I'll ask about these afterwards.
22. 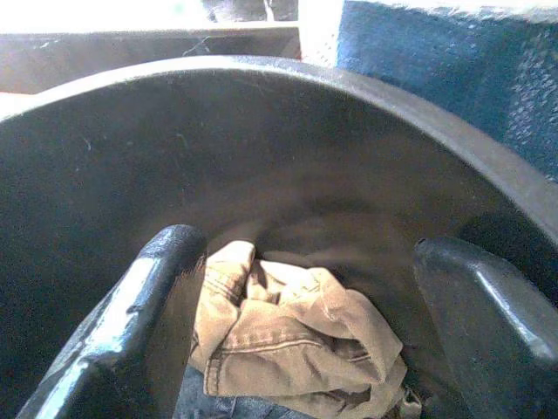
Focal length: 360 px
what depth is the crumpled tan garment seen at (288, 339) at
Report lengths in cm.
20.2cm
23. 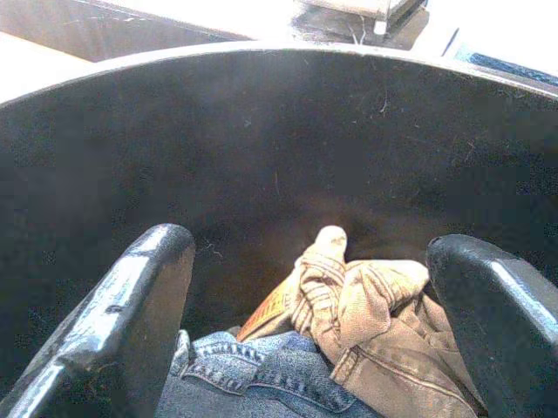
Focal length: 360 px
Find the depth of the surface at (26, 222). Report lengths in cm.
16.6cm
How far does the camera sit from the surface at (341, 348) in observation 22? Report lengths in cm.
20.2cm
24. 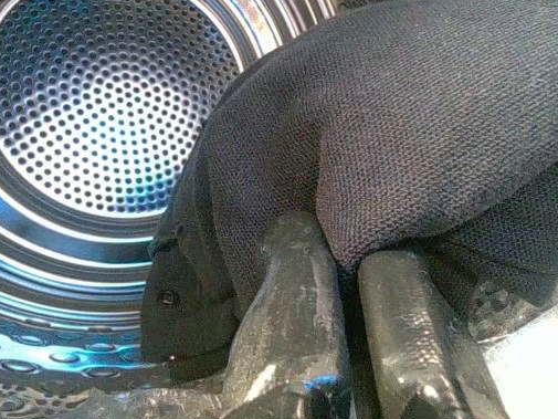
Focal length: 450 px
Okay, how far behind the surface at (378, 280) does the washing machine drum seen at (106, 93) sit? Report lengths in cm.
50.4cm
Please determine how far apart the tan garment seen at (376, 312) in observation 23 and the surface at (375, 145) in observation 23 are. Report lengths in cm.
12.1cm
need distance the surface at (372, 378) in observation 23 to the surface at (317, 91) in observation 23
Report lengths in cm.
18.3cm
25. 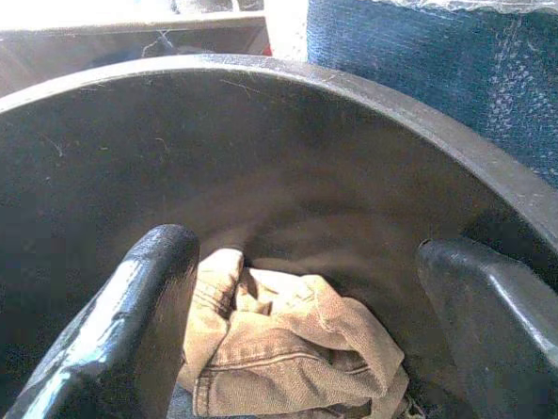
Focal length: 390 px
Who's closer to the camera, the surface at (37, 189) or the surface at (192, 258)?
the surface at (192, 258)
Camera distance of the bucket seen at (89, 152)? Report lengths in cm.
17.4cm
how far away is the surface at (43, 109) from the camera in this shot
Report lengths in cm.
15.1cm
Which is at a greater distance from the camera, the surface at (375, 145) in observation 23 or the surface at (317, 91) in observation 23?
the surface at (375, 145) in observation 23
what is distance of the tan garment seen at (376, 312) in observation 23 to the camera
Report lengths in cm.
25.6cm
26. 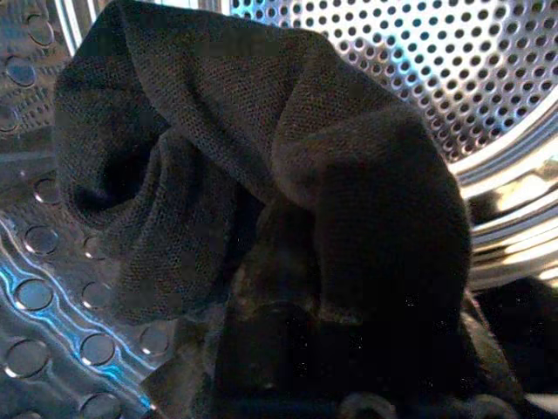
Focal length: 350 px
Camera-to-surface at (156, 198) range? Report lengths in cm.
7.8cm
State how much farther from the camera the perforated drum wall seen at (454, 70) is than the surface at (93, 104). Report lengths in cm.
25.2cm
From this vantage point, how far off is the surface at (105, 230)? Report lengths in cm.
8.2cm
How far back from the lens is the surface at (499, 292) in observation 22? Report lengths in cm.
6.8cm
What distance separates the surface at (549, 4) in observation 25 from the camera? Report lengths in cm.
12.2cm
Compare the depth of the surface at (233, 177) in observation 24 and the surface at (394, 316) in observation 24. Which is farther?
the surface at (233, 177) in observation 24
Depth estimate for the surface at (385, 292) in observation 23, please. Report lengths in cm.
25.9cm
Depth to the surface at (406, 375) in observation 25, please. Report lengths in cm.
20.8cm
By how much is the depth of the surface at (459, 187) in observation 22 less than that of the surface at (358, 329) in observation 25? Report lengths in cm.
10.3cm
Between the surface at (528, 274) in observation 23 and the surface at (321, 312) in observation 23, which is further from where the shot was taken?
the surface at (321, 312) in observation 23
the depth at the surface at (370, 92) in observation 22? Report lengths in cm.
10.6cm
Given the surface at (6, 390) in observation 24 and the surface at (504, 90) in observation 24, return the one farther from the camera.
the surface at (6, 390) in observation 24
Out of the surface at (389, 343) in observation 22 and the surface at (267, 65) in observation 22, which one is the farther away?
the surface at (389, 343) in observation 22
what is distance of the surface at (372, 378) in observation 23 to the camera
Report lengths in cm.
23.3cm
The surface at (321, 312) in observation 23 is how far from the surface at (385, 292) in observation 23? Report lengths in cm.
5.0cm
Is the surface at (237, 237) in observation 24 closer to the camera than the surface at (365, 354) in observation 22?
yep
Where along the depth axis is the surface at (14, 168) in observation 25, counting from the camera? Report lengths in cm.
17.0cm
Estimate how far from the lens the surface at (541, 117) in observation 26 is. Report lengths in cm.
32.7cm
